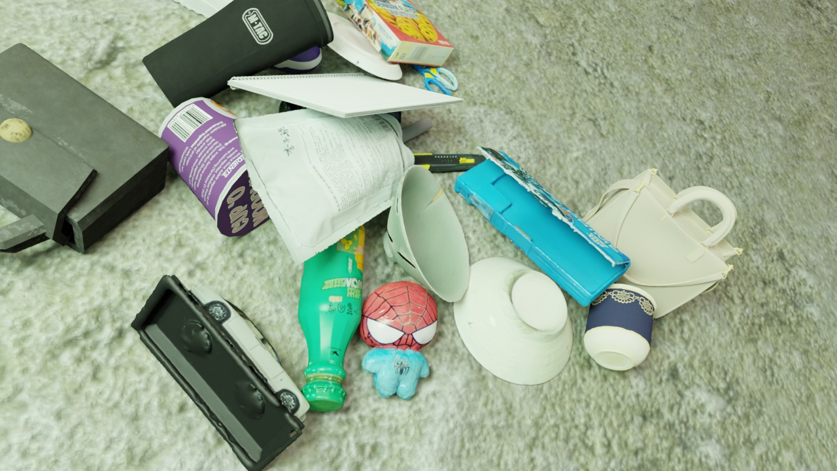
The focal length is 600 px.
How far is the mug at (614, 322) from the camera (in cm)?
79.1
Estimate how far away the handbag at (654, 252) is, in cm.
82.5
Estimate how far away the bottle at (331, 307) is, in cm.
64.5
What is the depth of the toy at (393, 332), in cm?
66.8
